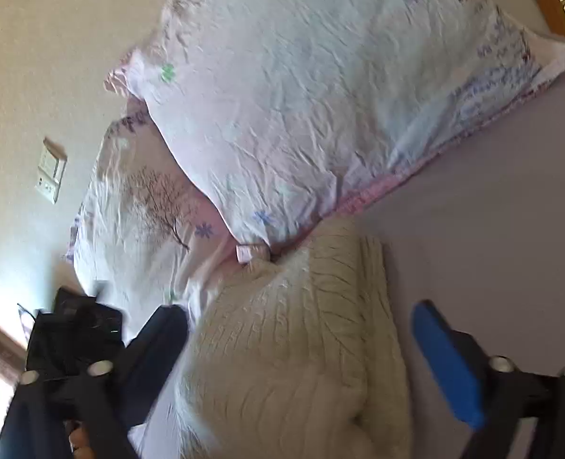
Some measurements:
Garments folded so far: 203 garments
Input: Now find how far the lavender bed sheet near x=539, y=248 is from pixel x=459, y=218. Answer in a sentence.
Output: Pixel x=459, y=218 and the lavender bed sheet near x=539, y=248 sit about 81 millimeters from each other.
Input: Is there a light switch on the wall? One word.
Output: Yes
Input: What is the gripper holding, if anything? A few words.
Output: Nothing; its jaws are open
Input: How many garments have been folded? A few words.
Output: 203 garments
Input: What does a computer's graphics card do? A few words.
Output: Renders images for the display
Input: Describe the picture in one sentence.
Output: A robot gripper with open jaws is over a bed where a beige knit garment lies in front of white patterned pillows.
